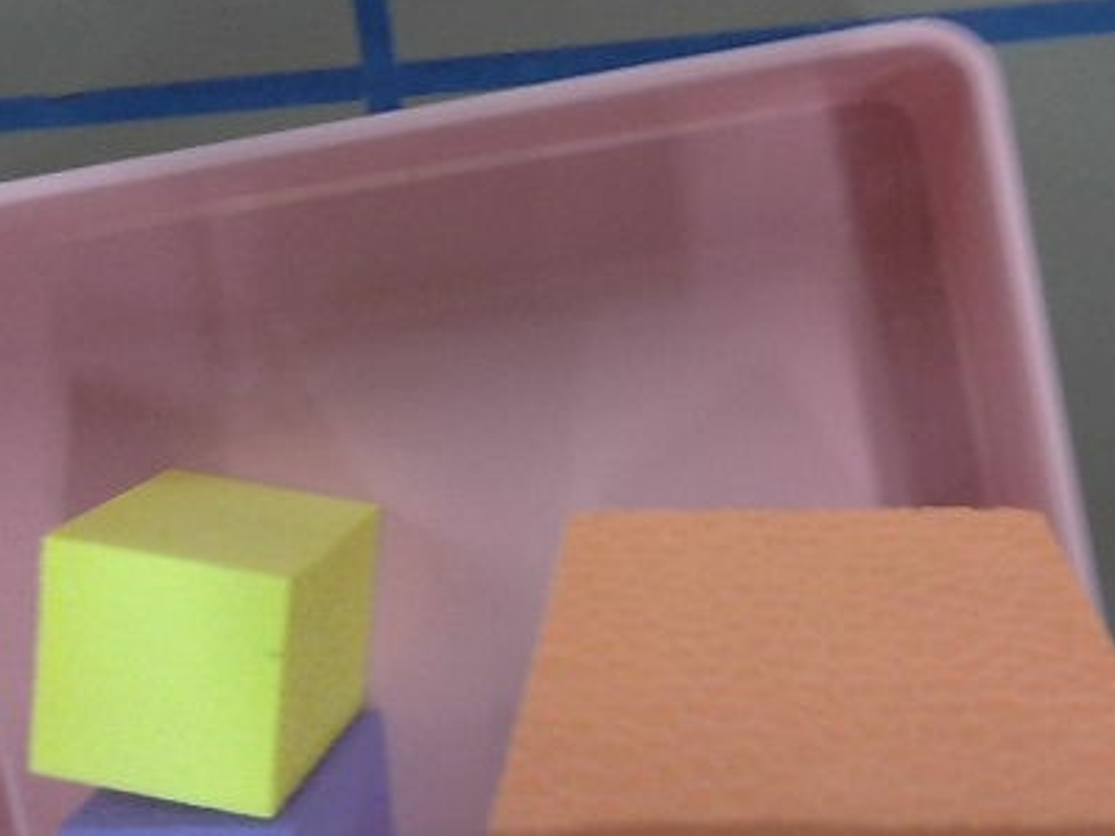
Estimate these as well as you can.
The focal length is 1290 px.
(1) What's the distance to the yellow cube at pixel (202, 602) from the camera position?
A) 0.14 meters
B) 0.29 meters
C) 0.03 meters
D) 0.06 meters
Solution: B) 0.29 meters
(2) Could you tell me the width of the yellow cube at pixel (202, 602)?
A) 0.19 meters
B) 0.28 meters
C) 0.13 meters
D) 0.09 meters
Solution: D) 0.09 meters
